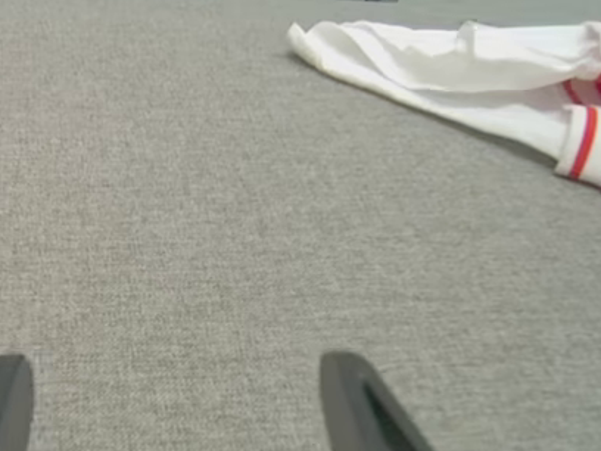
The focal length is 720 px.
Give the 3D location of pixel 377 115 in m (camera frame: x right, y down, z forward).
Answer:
(0.027, -0.039, 0.279)

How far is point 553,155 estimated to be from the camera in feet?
0.89

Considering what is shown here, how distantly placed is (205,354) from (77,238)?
53mm

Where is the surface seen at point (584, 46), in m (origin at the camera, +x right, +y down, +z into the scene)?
(0.101, -0.064, 0.288)

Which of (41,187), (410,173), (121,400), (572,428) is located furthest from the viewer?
(410,173)

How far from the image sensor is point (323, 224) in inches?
8.56

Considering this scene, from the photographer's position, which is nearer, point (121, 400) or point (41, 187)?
point (121, 400)

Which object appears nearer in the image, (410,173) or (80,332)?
(80,332)

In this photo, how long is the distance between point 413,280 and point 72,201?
0.10 metres

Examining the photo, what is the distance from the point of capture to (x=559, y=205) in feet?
0.82

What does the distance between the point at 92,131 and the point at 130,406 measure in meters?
0.12

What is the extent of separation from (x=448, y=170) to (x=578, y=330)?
0.07 meters

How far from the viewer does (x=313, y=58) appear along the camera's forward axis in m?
0.31

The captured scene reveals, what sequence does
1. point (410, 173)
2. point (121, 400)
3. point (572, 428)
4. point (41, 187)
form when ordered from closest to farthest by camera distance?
point (121, 400)
point (572, 428)
point (41, 187)
point (410, 173)

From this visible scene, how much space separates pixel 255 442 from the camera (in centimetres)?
15.3

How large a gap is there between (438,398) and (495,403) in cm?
1.4

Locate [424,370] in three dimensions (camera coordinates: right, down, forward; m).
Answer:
(0.030, 0.036, 0.179)

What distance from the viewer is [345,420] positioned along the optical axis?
94 millimetres

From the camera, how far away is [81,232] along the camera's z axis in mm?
195

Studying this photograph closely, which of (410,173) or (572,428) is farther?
(410,173)

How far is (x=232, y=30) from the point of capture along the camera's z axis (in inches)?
13.16

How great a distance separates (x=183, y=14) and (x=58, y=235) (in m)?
0.18

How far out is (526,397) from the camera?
179mm
